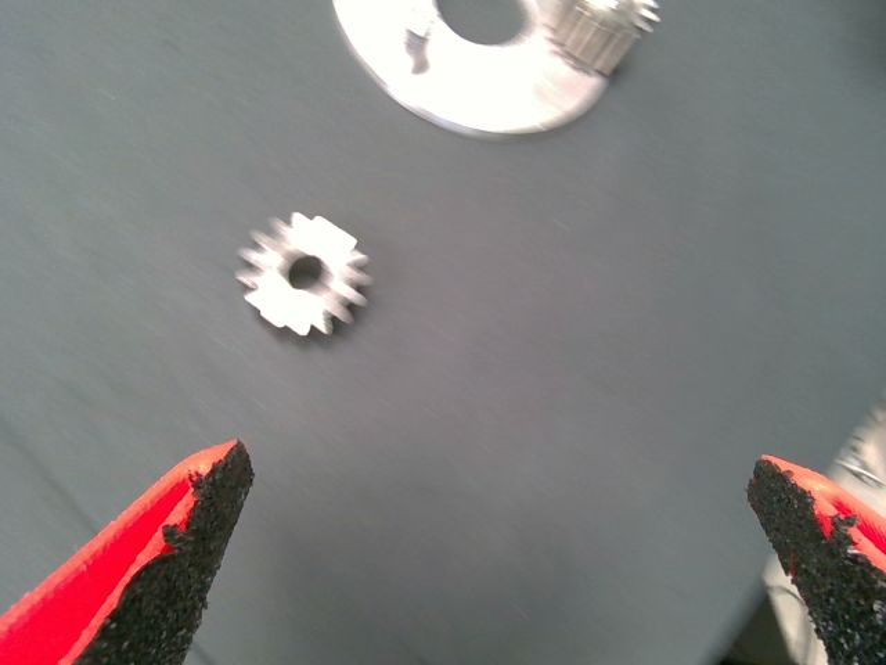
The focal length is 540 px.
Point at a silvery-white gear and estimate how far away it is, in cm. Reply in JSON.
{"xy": [302, 280], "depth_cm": 19.7}
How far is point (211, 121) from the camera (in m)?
0.213
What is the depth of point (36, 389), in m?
0.178
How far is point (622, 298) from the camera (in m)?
0.243
